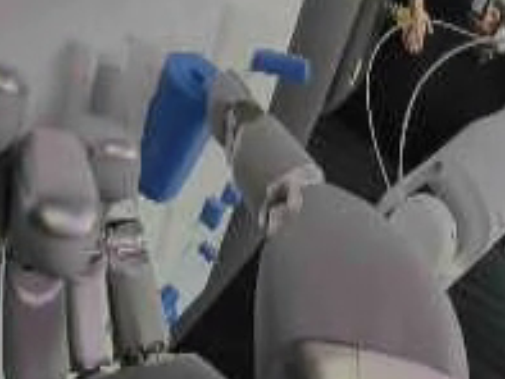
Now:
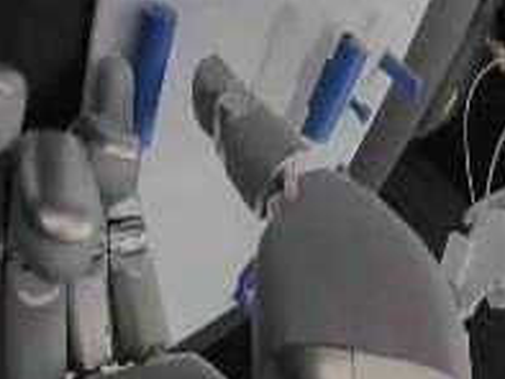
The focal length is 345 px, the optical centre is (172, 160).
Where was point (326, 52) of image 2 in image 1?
[164, 76]
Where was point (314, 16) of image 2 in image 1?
[126, 40]
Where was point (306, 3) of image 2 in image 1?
[107, 27]
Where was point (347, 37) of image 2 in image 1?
[177, 56]
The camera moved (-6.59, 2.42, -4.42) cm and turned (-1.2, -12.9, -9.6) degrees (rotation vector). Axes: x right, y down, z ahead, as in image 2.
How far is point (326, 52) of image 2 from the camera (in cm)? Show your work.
In image 1: (164, 76)
Lens distortion: too large to triangulate
Depth by eye ≈ 22.6 cm
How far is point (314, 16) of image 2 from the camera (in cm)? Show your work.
In image 1: (126, 40)
Lens distortion: too large to triangulate
Depth by eye ≈ 19.5 cm
